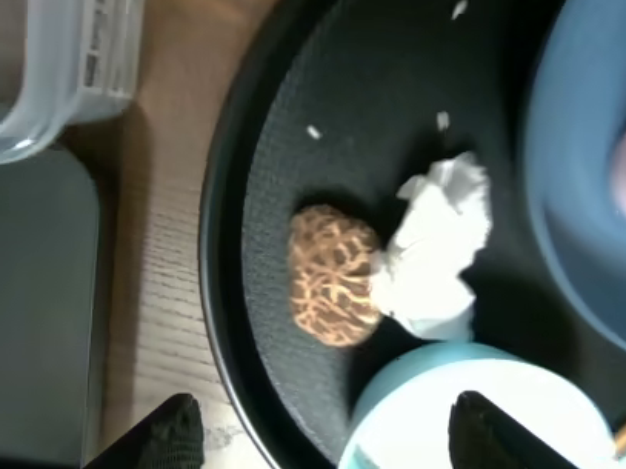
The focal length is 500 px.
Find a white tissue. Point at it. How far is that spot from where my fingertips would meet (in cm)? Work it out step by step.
Where the fingertips would meet: at (321, 419), depth ≈ 9.5 cm
White tissue: at (420, 292), depth ≈ 19.8 cm
Ahead = object depth - fingertip depth = 19.8 - 9.5 = 10.3 cm
Right of the fingertips ≈ 3.8 cm
Down from the fingertips ≈ -1.4 cm
Straight-line distance = √(ahead² + right² + down²) = √(10.3² + 3.8² + (-1.4)²) = 11.1 cm
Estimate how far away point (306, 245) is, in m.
0.207
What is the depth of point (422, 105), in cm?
21.6
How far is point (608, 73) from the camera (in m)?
0.216
